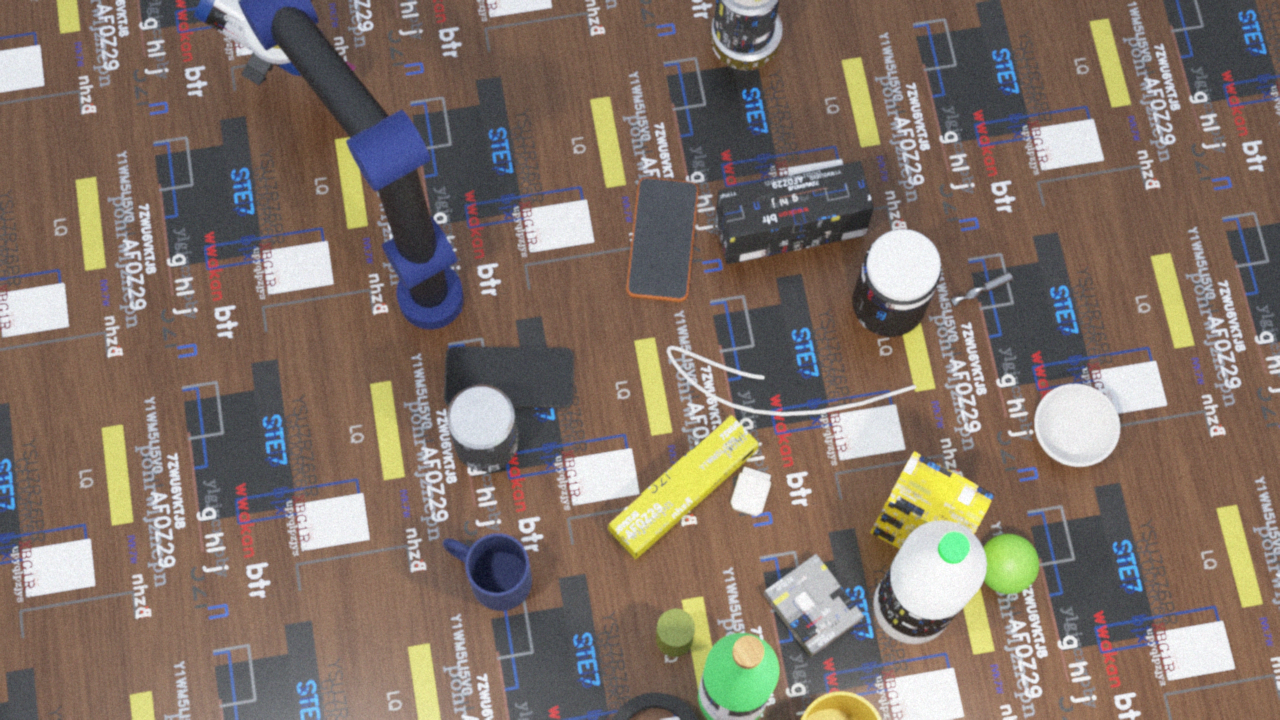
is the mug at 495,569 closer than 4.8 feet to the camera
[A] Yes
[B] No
[B]
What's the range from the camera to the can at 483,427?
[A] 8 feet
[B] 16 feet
[A]
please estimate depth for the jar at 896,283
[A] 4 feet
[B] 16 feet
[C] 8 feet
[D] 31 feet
[C]
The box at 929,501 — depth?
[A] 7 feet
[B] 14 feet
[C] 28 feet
[A]
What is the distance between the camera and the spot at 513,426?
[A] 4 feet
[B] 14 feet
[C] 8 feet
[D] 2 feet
[C]
